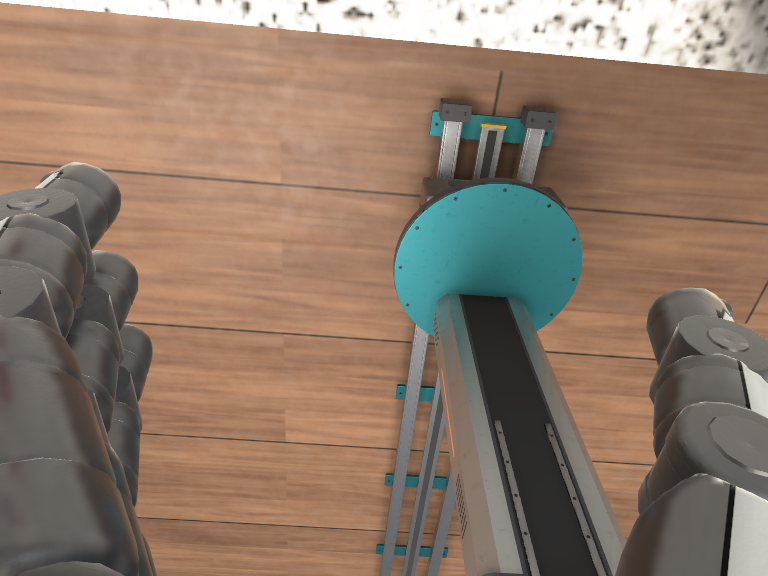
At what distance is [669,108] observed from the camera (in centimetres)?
124.7

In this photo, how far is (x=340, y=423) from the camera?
1.79 m

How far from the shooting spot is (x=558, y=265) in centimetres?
118.5

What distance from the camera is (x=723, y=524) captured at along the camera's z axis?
71mm

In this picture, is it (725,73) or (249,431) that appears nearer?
(725,73)

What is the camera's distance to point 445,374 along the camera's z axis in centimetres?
102.2

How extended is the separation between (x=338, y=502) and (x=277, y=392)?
59.4 cm

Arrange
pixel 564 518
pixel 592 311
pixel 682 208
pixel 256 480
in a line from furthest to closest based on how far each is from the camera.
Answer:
pixel 256 480 → pixel 592 311 → pixel 682 208 → pixel 564 518

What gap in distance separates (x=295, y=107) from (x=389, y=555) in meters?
1.78

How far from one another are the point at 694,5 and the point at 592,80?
3.263 ft

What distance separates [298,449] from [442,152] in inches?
46.40

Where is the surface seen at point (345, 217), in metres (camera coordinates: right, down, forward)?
(-0.104, -0.190, 1.396)

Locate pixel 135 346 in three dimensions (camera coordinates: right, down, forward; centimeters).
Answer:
(-6.6, 1.6, 13.8)

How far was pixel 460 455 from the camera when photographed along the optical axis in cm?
83.5

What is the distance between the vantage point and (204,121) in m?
1.27

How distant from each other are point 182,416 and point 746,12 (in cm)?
182.7

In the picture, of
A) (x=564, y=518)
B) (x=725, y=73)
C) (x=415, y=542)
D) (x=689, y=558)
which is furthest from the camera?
(x=415, y=542)

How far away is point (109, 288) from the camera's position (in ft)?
0.39

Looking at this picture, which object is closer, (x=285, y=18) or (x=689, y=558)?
(x=689, y=558)

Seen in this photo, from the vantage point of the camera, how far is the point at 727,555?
67mm

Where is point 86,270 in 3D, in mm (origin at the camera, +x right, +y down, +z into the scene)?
(-56, -3, 98)

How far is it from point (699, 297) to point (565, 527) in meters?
0.69

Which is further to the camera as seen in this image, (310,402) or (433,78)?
(310,402)
